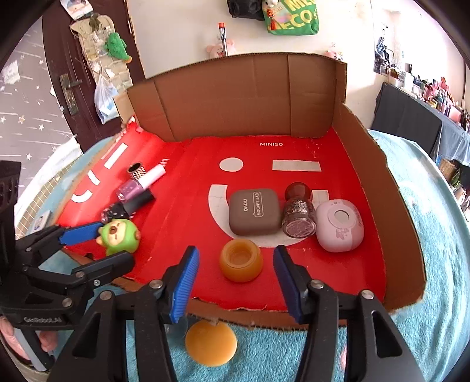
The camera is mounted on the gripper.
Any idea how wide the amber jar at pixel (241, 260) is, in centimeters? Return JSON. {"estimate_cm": 3.5}
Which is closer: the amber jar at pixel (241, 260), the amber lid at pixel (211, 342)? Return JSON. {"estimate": "amber lid"}
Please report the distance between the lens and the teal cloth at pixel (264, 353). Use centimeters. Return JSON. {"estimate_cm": 9.9}
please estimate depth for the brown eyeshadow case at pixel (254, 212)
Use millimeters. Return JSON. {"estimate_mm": 161}
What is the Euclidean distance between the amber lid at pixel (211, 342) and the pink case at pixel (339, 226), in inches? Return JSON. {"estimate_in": 5.2}
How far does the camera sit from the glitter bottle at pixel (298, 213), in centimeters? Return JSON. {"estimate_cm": 14.4}
